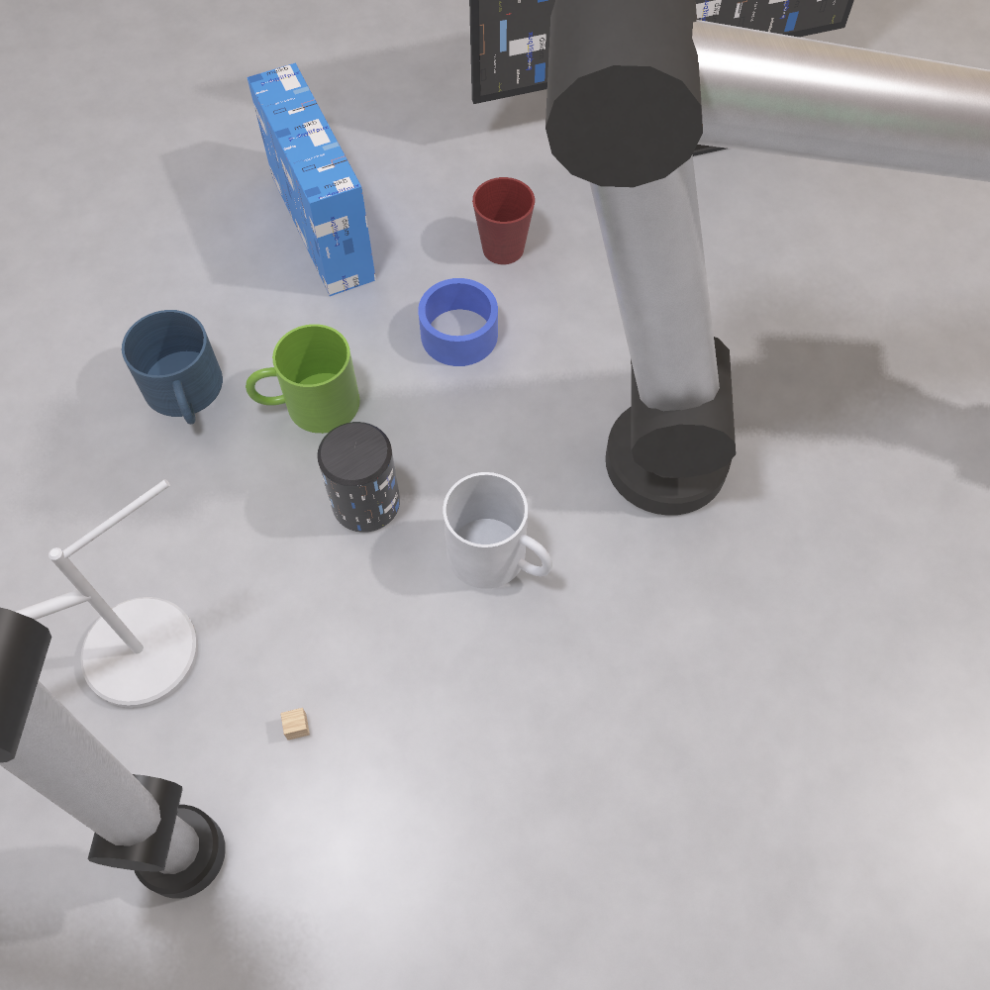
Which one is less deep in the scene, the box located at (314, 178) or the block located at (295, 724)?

The block

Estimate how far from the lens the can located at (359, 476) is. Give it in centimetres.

101.8cm

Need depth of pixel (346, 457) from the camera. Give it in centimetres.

102.8cm

